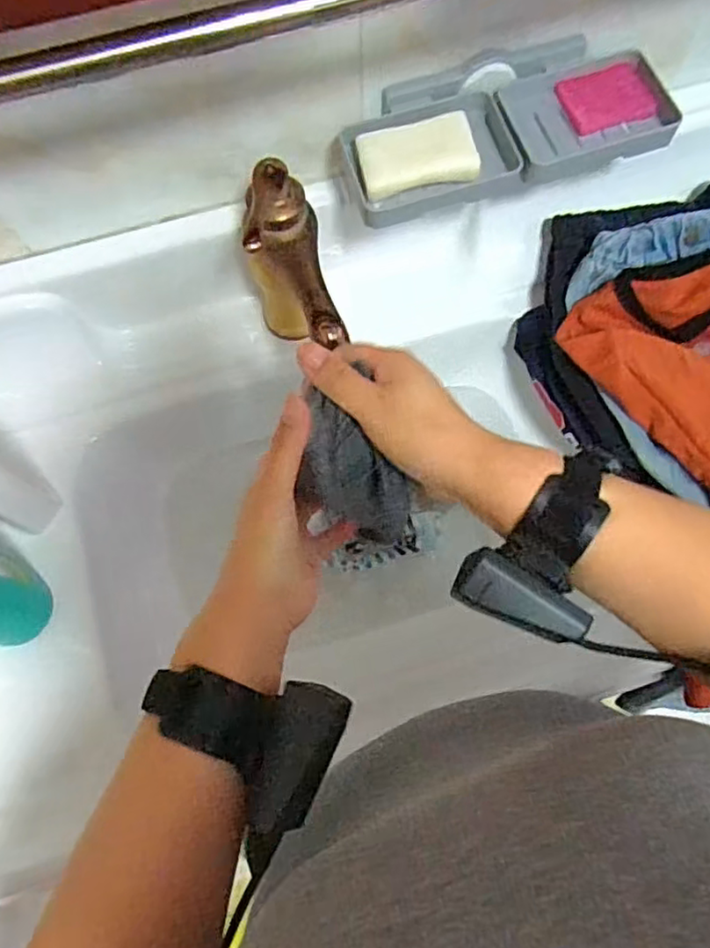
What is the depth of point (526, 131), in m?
0.492
